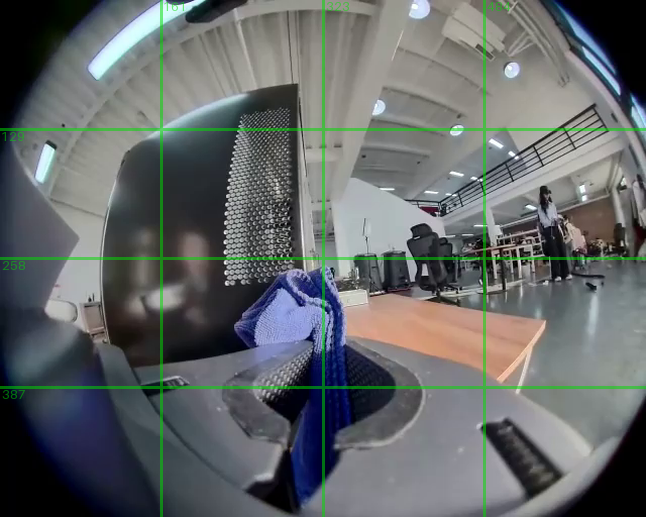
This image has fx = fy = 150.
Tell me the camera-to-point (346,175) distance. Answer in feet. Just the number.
8.4
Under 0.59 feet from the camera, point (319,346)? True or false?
True
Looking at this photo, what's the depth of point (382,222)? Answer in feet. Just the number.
13.5
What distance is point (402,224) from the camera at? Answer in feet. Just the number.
14.0
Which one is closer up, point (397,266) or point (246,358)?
point (246,358)
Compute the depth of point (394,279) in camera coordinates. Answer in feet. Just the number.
12.0
